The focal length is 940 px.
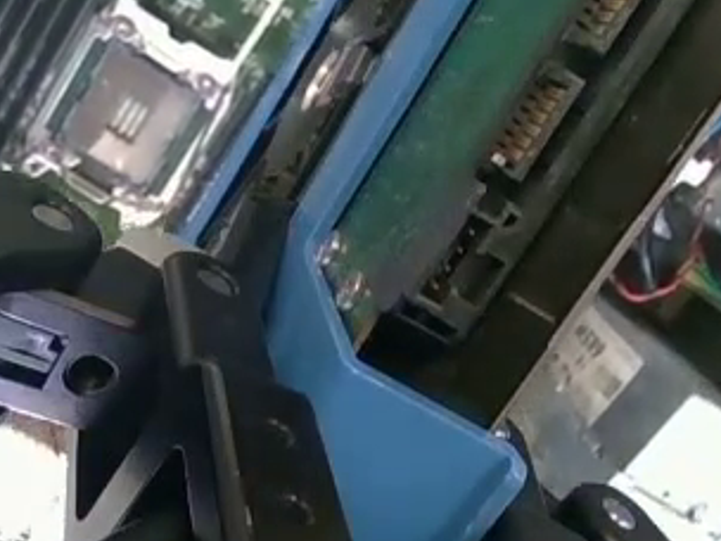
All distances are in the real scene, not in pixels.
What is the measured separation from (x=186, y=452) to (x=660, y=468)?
0.34 m

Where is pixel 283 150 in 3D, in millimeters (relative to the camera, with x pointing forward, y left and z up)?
(183, 15, 23)

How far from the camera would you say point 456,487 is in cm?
11.4

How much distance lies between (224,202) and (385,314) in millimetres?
88

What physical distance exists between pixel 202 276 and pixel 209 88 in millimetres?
365

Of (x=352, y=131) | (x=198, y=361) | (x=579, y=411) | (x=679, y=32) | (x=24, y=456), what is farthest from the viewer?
(x=24, y=456)

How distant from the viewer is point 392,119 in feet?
0.46

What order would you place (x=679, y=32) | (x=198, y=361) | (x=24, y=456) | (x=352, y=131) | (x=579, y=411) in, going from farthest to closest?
(x=24, y=456)
(x=579, y=411)
(x=352, y=131)
(x=679, y=32)
(x=198, y=361)

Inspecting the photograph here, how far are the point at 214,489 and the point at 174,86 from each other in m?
0.41

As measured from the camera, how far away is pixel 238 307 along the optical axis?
11.5 cm

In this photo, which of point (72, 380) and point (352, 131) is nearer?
point (72, 380)

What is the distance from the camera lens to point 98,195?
477 mm

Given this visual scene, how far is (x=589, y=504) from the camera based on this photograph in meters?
0.12

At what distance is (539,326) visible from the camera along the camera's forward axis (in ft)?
0.40

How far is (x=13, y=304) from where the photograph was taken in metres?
0.10

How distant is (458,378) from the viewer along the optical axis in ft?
0.41

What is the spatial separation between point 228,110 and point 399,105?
345 mm

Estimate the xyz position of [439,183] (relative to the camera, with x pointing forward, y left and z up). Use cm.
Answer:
(12.6, -1.0, 1.1)

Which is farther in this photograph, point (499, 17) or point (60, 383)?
point (499, 17)

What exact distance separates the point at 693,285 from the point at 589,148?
36.3cm

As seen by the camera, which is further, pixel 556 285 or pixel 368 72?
pixel 368 72

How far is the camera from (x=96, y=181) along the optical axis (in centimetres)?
47.7

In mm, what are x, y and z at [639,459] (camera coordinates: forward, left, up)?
(389, -113, -77)
